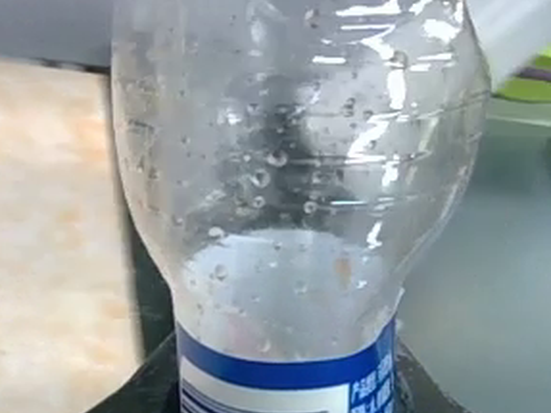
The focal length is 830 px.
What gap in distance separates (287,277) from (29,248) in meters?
0.491

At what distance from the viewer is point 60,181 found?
609mm

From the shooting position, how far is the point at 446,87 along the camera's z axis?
9.4 centimetres

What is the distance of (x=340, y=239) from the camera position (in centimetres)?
9.4

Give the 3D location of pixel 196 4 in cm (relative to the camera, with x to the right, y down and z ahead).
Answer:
(-0.9, -2.3, 9.4)

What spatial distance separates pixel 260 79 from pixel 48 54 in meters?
0.712

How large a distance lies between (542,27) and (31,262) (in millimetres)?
348

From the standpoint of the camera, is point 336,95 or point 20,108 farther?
point 20,108

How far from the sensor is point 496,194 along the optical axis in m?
0.778

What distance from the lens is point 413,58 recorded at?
0.302 ft

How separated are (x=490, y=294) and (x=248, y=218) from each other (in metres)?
0.613

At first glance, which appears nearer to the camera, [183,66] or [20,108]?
[183,66]

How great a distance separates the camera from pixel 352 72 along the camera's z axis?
0.092 metres

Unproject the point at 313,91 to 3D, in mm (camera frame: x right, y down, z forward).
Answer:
(4, -13, 92)

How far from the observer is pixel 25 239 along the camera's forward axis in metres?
0.562

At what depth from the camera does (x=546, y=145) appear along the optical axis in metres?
0.874

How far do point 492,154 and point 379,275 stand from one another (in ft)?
2.497

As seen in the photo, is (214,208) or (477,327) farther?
(477,327)

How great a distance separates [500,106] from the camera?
90.1 centimetres

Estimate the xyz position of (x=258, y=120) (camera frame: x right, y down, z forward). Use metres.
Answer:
(-0.002, -0.010, 0.093)
